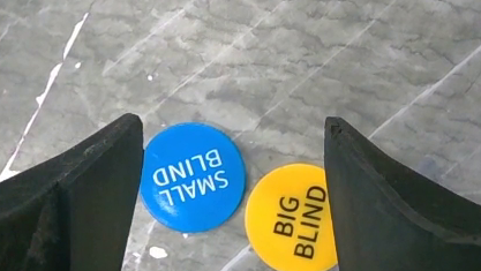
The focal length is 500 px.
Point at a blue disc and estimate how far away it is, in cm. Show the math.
Pixel: (192, 185)
Opposite edges: (192, 123), (192, 232)
Apparent size = 232 - 123 = 109 px
True size ≈ 4.9 cm
Distance = focal length * true size / apparent size = 500 * 4.9 / 109 = 22.5 cm
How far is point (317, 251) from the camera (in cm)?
22.2
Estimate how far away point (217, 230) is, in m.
0.23
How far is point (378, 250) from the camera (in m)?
0.08
